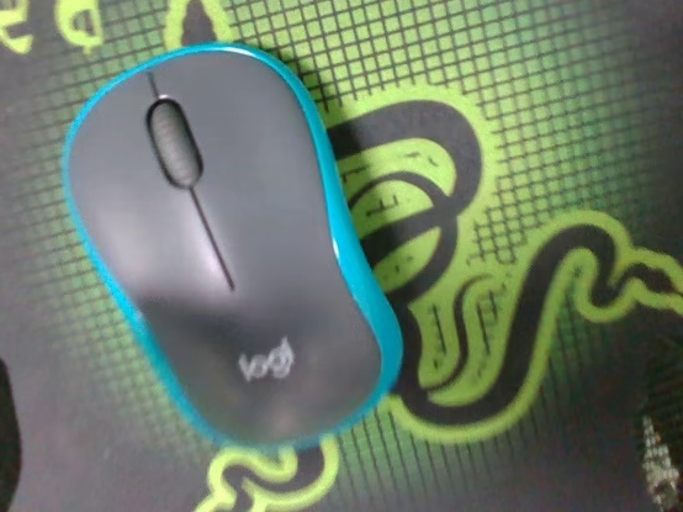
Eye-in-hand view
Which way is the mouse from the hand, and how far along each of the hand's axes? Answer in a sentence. The arm brings its fingertips to the mouse by translating the gripper 1.6 centimetres to the left, 1.5 centimetres up and 2.4 centimetres forward.
